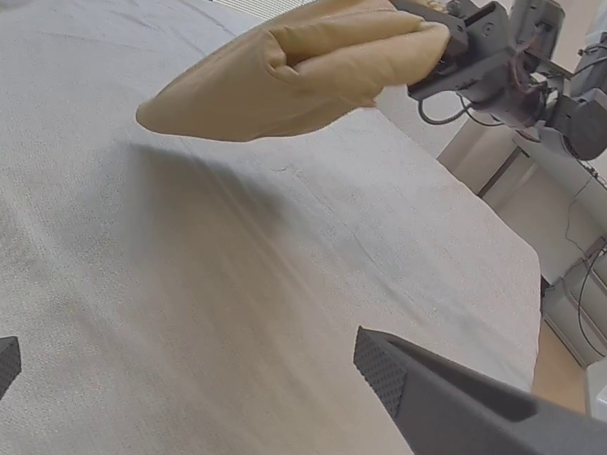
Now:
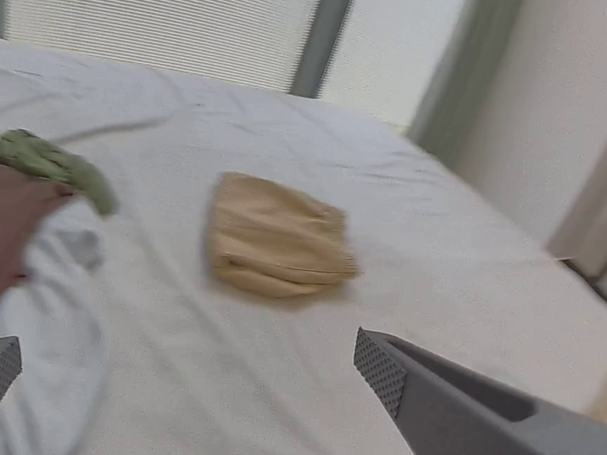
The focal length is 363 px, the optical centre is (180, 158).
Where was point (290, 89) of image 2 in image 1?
out of view
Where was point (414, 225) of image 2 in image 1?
[346, 145]
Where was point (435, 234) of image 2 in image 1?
[370, 157]
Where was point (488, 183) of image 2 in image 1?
[380, 104]
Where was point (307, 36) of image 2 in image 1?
out of view
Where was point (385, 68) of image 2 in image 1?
out of view
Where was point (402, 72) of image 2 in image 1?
out of view
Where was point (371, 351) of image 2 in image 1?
on the gripper
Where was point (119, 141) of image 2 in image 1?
out of view
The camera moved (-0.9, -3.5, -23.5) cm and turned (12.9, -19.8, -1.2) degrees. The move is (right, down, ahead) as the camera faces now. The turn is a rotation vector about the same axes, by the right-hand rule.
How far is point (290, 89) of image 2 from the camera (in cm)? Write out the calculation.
Same point in image 1: out of view, so can't triangulate
Depth ≈ 172.9 cm
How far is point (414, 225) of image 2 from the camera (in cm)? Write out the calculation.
Same point in image 1: (346, 145)
Lens distortion: too large to triangulate
Depth ≈ 75.2 cm
